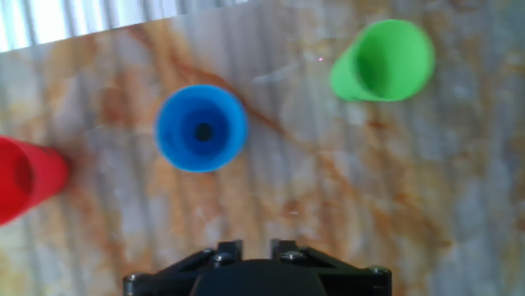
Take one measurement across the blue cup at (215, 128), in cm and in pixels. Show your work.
Physical size ≈ 7.9 cm
Opposite edges: (156, 128), (247, 128)
Size in the image = 247 − 156 = 91 px
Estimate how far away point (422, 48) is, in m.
0.35
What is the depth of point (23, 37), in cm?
38.6
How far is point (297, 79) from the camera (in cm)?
42.5
